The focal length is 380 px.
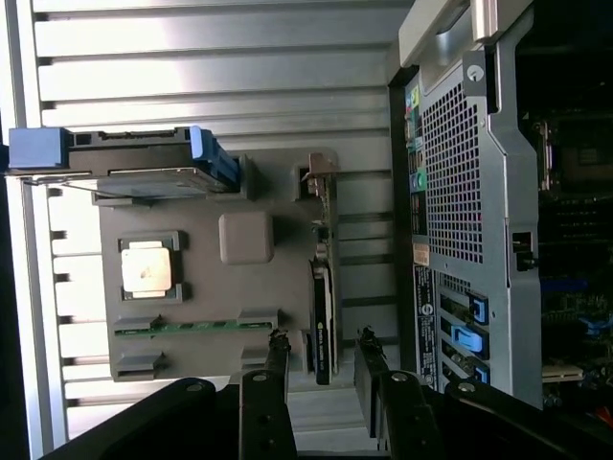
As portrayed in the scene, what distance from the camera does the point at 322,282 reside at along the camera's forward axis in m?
0.274

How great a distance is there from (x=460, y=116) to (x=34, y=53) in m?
0.376

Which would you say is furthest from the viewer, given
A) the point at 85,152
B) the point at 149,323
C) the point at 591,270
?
the point at 591,270

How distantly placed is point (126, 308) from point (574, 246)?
16.24 inches

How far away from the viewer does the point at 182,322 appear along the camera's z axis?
0.346 metres

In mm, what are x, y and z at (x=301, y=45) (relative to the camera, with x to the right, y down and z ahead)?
(-4, -175, 347)

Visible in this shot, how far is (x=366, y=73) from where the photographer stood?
13.74 inches

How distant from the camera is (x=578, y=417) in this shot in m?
0.337

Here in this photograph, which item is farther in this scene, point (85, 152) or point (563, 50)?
point (563, 50)

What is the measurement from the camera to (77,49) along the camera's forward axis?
1.131 feet

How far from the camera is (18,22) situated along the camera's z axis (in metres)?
0.343

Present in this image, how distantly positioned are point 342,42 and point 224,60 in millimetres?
110

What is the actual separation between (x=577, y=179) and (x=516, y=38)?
199mm

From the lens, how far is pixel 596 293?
0.345 metres

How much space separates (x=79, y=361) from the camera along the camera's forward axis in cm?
35.4

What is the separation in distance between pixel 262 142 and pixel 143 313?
192mm

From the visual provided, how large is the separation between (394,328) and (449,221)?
0.140 m

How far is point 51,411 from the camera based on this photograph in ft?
1.175

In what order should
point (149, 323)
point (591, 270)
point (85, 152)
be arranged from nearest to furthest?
point (85, 152), point (149, 323), point (591, 270)

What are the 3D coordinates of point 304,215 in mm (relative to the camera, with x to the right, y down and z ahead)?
(-1, -18, 348)

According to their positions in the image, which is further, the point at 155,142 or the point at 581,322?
the point at 581,322

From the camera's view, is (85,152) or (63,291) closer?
(85,152)

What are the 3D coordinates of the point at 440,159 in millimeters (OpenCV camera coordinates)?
(97, -54, 271)
